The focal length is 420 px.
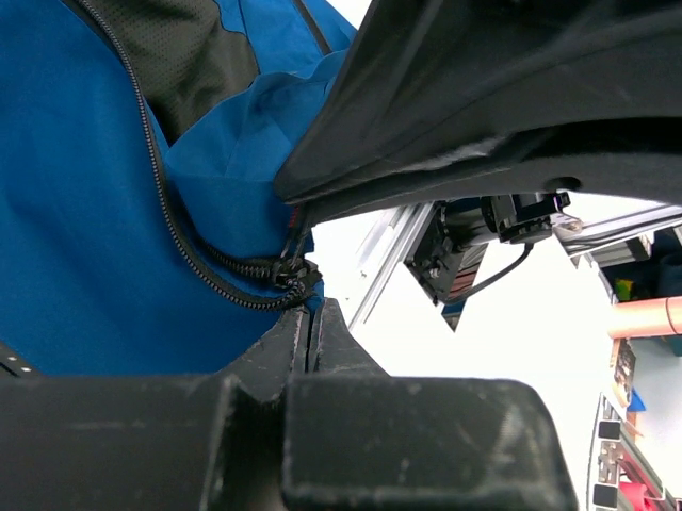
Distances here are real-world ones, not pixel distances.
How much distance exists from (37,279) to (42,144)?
7.0cm

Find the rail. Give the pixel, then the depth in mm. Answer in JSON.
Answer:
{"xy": [396, 250], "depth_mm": 452}

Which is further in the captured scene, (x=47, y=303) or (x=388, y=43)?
(x=47, y=303)

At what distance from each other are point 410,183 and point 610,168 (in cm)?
4.7

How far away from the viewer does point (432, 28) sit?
104mm

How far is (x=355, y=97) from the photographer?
0.409ft

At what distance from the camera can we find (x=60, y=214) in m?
0.211

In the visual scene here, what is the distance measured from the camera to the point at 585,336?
0.739 meters

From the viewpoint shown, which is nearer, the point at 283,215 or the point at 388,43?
the point at 388,43

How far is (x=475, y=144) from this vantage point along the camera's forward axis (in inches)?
3.91

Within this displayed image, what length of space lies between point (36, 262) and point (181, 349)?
0.091 m

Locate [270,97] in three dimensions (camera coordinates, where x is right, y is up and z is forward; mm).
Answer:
(-27, 69, 177)

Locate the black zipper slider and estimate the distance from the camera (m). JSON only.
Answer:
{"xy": [293, 275], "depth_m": 0.142}

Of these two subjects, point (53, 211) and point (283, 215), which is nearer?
point (283, 215)

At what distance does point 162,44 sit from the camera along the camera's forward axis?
0.236 meters

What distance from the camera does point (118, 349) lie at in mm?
223

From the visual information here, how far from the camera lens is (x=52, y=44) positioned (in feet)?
0.670

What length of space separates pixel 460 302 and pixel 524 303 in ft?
0.536

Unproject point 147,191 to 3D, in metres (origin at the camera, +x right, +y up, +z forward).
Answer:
(-0.087, 0.032, 0.195)
